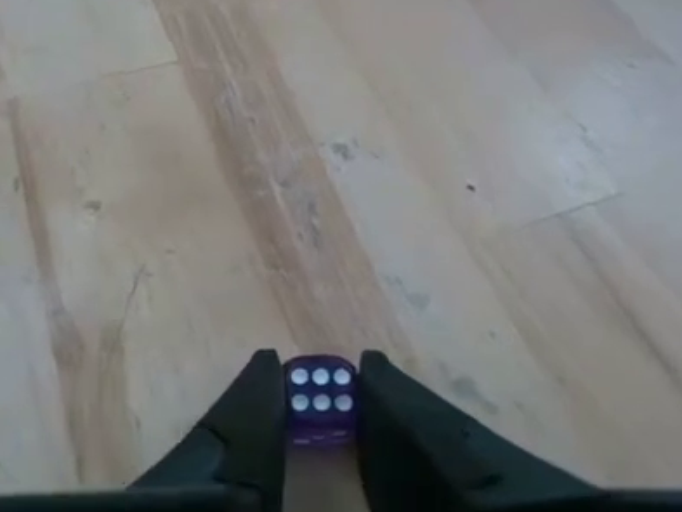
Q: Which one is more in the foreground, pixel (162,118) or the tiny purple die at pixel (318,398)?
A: the tiny purple die at pixel (318,398)
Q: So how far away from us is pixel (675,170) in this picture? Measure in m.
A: Close to 0.141 m.
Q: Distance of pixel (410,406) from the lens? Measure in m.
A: I'd estimate 0.081 m.
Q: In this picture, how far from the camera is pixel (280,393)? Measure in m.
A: The depth is 0.086 m.
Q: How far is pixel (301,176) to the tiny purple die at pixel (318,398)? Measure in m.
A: About 0.048 m, straight-line.
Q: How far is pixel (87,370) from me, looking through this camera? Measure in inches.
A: Looks like 3.7 in.
